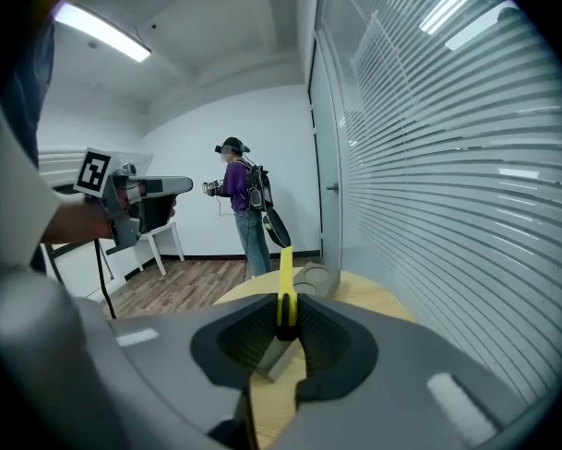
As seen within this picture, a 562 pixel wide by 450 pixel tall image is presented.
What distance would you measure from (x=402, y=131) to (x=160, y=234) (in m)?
3.383

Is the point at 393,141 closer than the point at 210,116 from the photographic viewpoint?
Yes

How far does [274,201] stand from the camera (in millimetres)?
1834

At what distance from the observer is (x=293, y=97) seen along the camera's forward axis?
1.390m

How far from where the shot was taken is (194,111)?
1588mm

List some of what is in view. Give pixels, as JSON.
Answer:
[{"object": "utility knife", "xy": [284, 274]}]

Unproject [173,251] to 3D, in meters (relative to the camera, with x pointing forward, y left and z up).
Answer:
(2.326, 2.104, -0.504)

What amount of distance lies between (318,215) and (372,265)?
1295 millimetres

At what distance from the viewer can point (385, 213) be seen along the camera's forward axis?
0.426 metres

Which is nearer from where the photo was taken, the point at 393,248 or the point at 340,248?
the point at 393,248

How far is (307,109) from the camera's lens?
4.623 feet

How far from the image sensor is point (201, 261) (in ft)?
7.351

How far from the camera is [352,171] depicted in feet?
2.165

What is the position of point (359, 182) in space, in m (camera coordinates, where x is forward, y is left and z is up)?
(0.601, -0.376, 0.209)

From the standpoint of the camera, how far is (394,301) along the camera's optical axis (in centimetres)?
29.7

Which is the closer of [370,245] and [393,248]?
[393,248]

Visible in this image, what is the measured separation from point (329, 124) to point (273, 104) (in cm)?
108.7

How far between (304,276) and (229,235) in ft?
6.203
